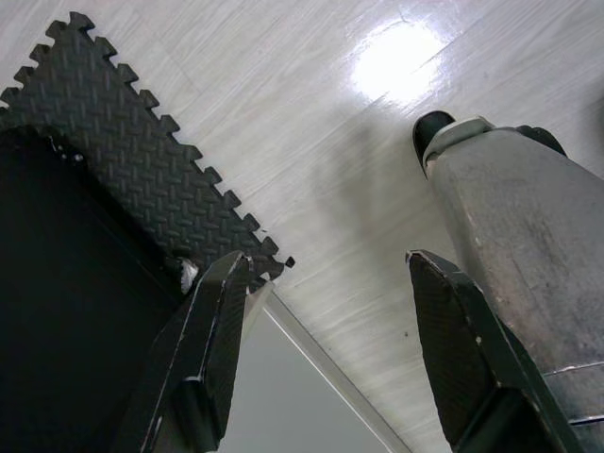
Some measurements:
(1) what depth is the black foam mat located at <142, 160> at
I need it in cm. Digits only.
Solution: 63.2
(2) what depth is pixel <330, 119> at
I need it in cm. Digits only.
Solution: 58.9
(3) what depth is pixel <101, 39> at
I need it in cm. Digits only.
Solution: 58.7
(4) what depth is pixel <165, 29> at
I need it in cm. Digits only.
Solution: 57.8
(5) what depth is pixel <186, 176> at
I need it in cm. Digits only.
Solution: 63.5
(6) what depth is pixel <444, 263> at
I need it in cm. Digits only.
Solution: 9.2
